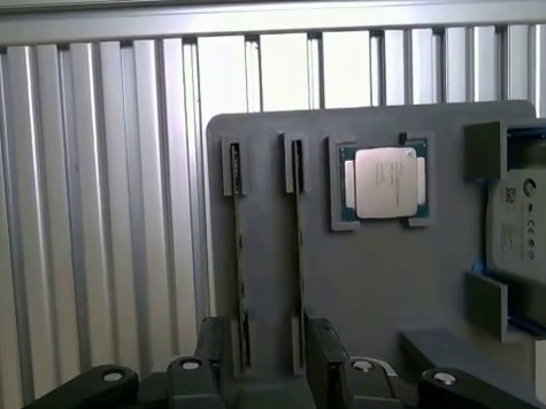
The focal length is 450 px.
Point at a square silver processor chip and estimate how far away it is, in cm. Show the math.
Pixel: (386, 172)
Edges: (386, 147), (386, 217)
Size in the image = 217 - 147 = 70 px
Physical size ~ 4.2 cm
Distance from the camera = focal length * physical size / size in the image = 450 * 4.2 / 70 = 27.0 cm
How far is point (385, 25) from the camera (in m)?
0.285
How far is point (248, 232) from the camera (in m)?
0.286
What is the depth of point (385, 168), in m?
0.270
